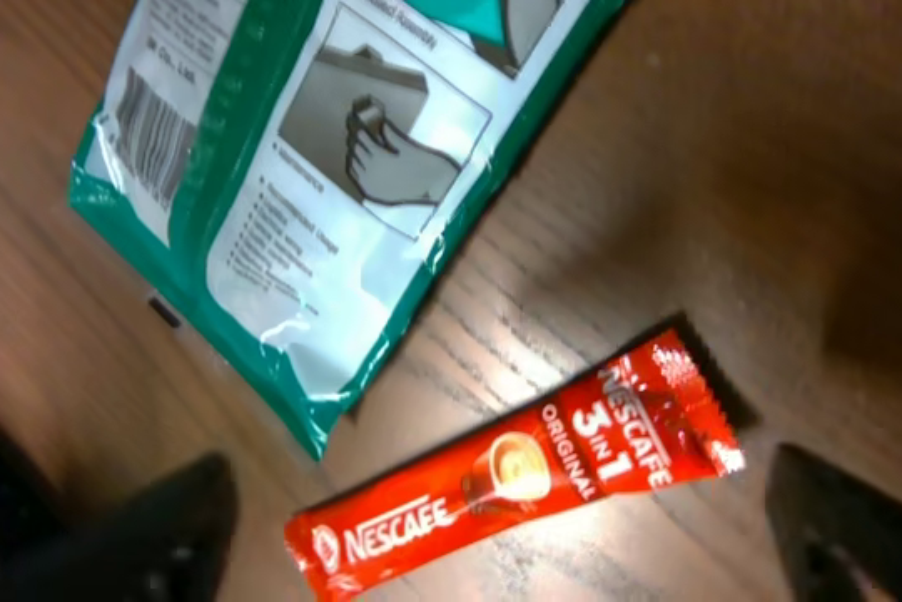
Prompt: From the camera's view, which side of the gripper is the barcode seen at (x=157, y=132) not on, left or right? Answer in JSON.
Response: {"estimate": "right"}

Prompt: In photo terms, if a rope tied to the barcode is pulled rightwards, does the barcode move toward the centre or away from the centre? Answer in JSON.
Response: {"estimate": "toward the centre"}

